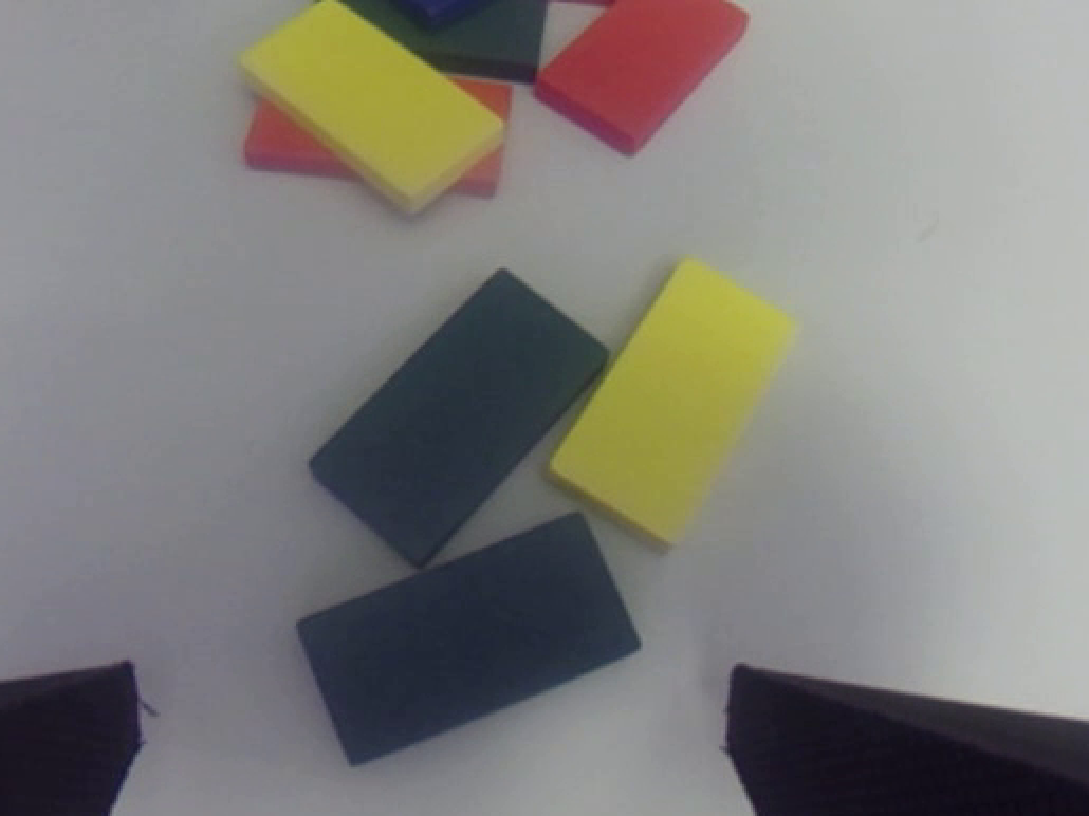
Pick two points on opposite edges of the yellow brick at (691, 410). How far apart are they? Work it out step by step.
True span ≈ 2.1 cm
Edges: (612, 362), (737, 438)
Apparent span = sqrt((737 - 612)^2 + (438 - 362)^2) = 146 px
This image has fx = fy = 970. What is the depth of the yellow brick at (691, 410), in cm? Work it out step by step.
Depth = focal length * true span / apparent span = 970 * 2.1 / 146 = 14.0 cm
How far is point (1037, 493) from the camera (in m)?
0.139
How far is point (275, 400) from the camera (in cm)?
14.3
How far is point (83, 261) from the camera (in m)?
0.151
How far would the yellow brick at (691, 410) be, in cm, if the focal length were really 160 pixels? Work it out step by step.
Depth = focal length * true span / apparent span = 160 * 2.1 / 146 = 2.3 cm
